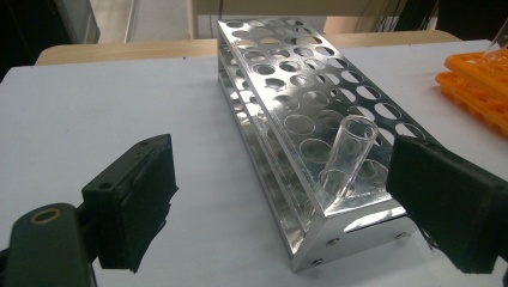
- the test tube at pixel column 357, row 134 width estimate: 1.5 cm
- nearest to cam (the test tube at pixel column 357, row 134|the shiny perforated metal rack): the test tube
